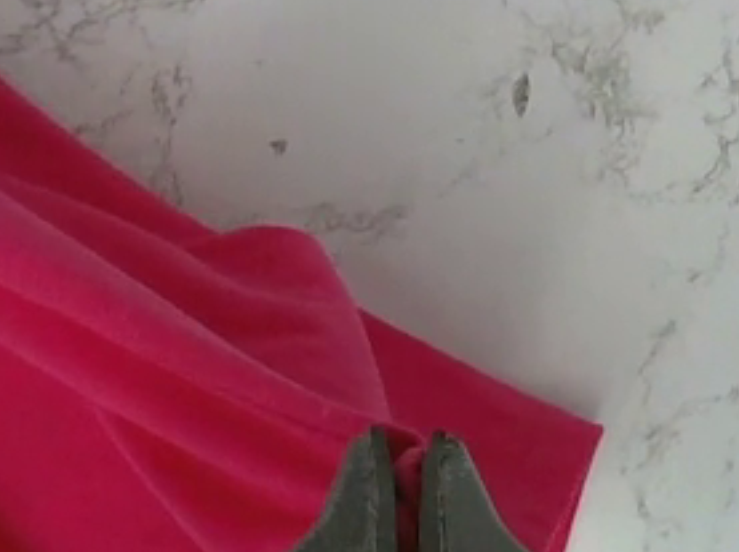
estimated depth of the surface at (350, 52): 0.34 m
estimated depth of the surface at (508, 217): 0.34 m
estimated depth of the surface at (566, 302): 0.34 m
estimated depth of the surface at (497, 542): 0.10 m
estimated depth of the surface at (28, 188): 0.32 m
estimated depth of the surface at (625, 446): 0.34 m
